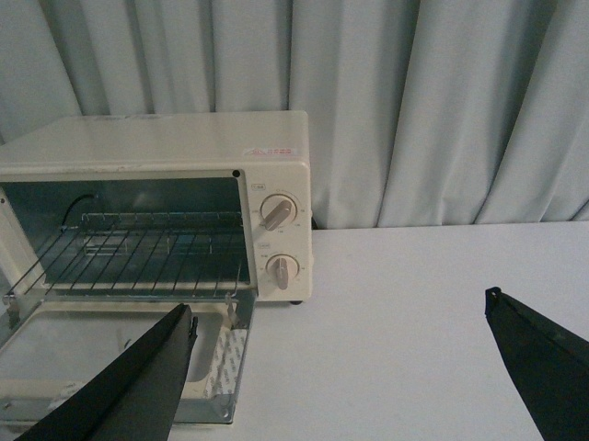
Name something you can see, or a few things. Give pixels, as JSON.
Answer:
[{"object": "oven", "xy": [185, 141]}]

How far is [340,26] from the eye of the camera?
44.3cm

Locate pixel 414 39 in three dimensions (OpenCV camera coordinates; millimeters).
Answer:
(149, -231, 452)

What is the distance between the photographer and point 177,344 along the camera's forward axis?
0.089 metres

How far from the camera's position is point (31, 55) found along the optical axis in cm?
47.1

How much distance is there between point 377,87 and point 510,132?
216mm

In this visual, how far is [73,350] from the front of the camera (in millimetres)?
412

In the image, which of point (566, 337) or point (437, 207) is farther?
point (437, 207)

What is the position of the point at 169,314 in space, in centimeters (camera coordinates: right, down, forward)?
(-3.2, 2.3, 9.2)

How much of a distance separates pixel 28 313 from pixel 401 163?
0.530 m

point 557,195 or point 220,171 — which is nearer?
point 220,171

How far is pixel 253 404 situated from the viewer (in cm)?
35.9

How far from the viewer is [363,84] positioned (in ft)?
1.593

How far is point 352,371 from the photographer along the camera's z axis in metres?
0.390

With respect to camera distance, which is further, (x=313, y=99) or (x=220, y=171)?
(x=313, y=99)

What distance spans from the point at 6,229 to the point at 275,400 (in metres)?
0.335

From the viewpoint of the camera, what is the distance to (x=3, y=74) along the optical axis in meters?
0.483

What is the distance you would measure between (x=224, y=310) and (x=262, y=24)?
1.143 feet
